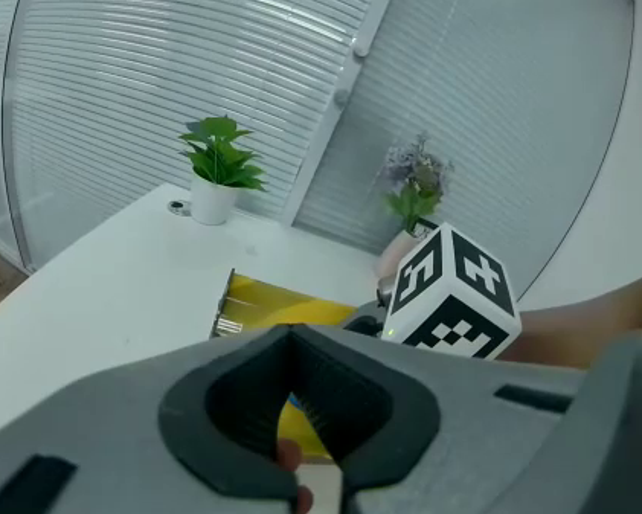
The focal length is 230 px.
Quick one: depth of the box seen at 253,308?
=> 318 millimeters
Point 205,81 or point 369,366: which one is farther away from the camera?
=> point 205,81
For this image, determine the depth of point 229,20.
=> 306 millimeters
